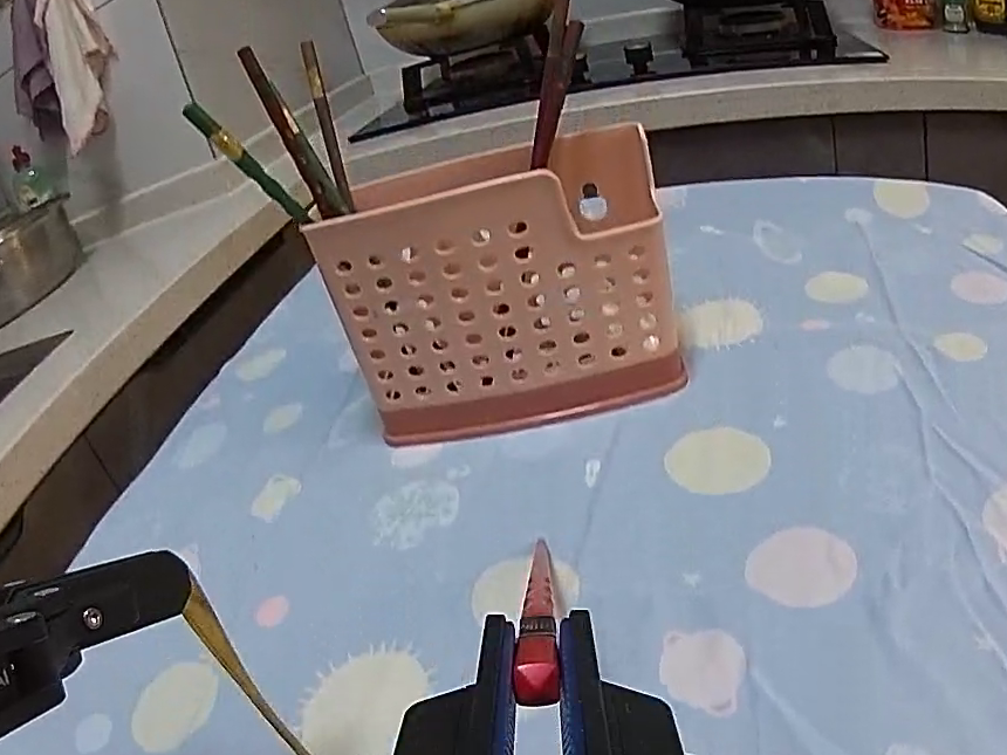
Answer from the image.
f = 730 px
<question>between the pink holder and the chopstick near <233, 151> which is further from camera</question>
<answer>The pink holder.</answer>
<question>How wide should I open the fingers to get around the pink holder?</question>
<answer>180 mm.</answer>
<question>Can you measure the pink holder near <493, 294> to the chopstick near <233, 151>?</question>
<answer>154 mm.</answer>
